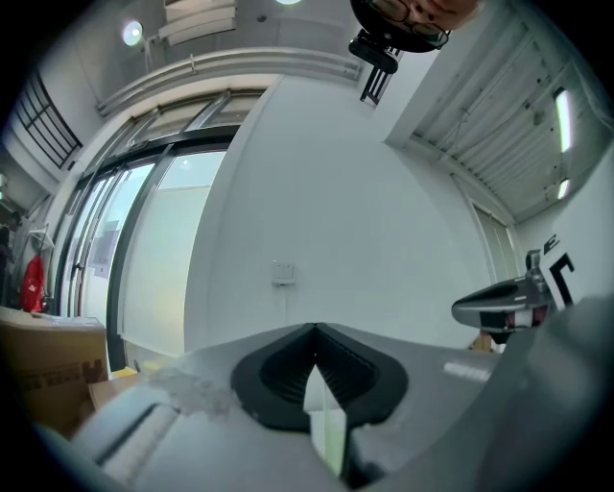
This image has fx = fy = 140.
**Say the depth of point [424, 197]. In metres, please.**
0.867 m

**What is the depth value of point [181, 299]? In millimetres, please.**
678 mm

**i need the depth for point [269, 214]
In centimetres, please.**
60.8 cm

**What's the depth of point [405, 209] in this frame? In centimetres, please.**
77.3 cm

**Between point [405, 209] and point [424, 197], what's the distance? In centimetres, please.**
30.8 cm

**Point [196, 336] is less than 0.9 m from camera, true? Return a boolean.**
true

